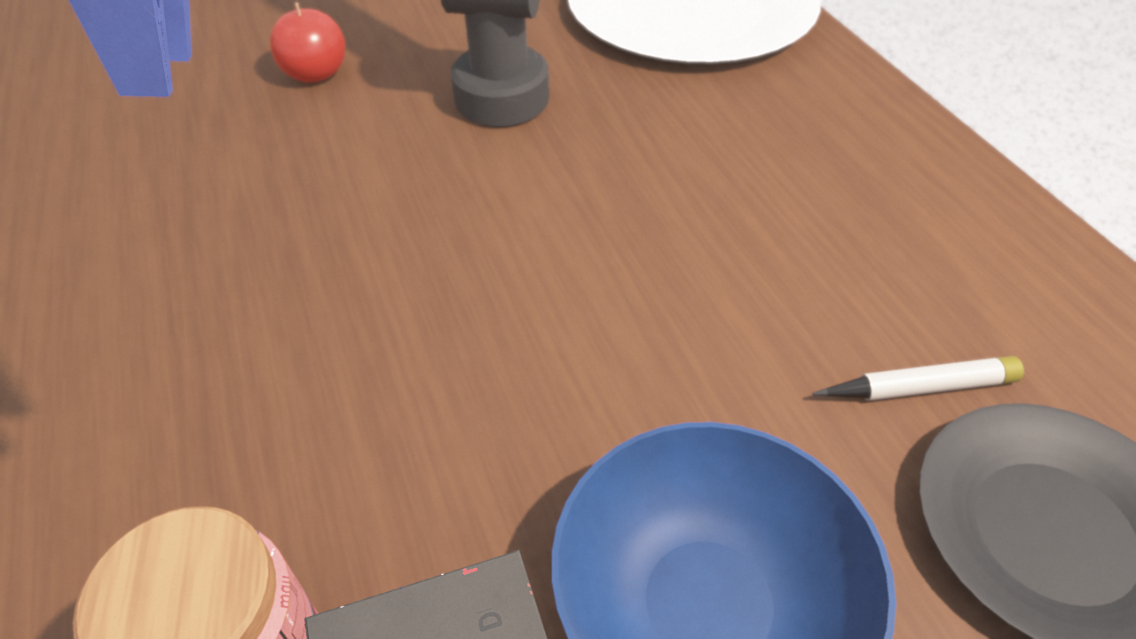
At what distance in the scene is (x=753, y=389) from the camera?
485 millimetres

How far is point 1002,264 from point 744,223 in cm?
17.5

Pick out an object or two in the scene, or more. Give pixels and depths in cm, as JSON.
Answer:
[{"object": "marker", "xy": [929, 379], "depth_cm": 47.0}]

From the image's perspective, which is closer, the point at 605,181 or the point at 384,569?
the point at 384,569

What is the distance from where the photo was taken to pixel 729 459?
0.419 meters

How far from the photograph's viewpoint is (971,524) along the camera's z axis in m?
0.419

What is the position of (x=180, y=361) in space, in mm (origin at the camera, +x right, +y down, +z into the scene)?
(-240, 26, 503)

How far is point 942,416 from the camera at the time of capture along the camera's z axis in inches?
18.51

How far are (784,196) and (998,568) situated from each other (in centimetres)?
29.6

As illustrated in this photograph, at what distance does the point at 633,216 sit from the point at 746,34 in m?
0.270

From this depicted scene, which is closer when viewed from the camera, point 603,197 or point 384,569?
point 384,569

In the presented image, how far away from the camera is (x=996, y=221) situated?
1.902ft

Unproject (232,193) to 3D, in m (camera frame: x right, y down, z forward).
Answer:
(-0.253, -0.095, 0.610)

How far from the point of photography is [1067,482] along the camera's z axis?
437mm

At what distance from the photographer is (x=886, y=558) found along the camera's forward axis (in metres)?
0.365

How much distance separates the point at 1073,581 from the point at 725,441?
182 mm

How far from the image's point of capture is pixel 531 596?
0.227 meters

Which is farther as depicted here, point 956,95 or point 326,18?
point 956,95
